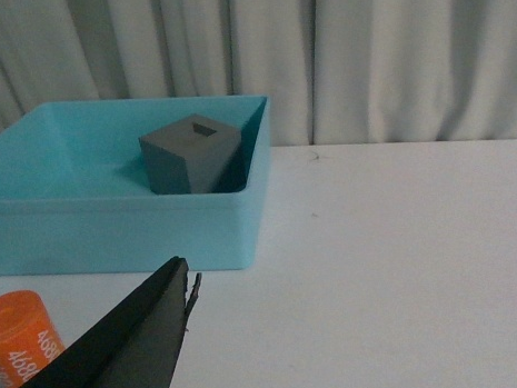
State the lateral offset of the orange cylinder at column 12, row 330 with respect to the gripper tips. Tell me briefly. 0.219 m to the left, roughly.
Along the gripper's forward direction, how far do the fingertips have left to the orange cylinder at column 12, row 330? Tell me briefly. 0.130 m in the pointing direction.
